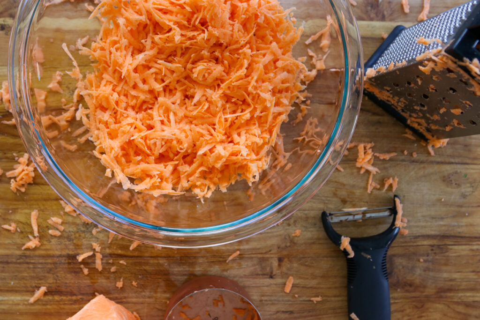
Is the shredded sweet potato pile at (21, 174) small enough across to fit a 4 cm opening?

yes

longest dimension the shredded sweet potato pile at (21, 174)
Measure in centimetres. Just the number.

3.6

What distance is the shredded sweet potato pile at (21, 174) from the camera at (centimetres)? Just the number.

45.1

